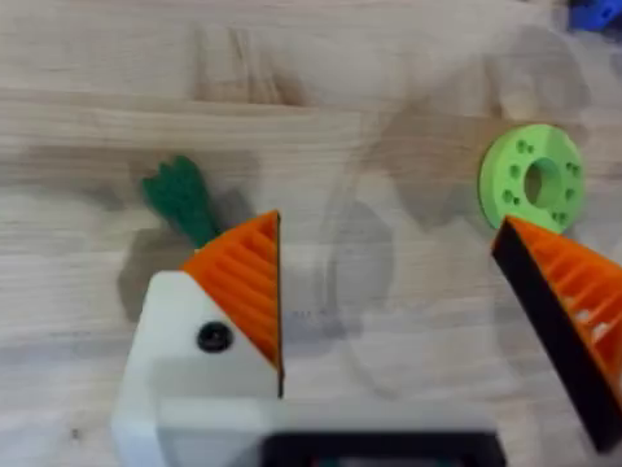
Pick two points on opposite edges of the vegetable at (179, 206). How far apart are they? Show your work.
True size ~ 3.5 cm
Edges: (165, 219), (207, 184)
Size in the image = sqrt((207 - 165)**2 + (219 - 184)**2) = 55 px
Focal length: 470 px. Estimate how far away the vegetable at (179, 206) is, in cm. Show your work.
Distance from the camera = focal length * true size / size in the image = 470 * 3.5 / 55 = 29.9 cm
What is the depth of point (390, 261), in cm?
34.8
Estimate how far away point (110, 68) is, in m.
0.293
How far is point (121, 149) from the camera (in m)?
0.293
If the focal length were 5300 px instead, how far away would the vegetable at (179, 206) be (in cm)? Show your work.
Distance from the camera = focal length * true size / size in the image = 5300 * 3.5 / 55 = 337.3 cm
